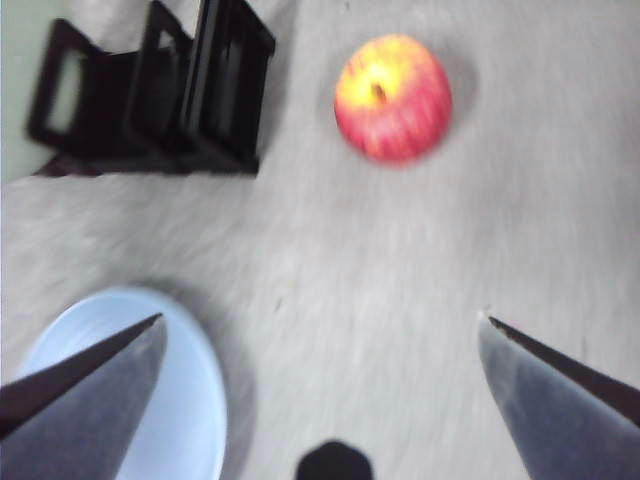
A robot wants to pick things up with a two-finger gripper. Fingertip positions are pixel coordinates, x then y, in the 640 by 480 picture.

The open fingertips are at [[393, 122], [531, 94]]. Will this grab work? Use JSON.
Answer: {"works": false, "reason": "finger_hits_object"}

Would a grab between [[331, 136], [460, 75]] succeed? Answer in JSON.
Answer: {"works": true}

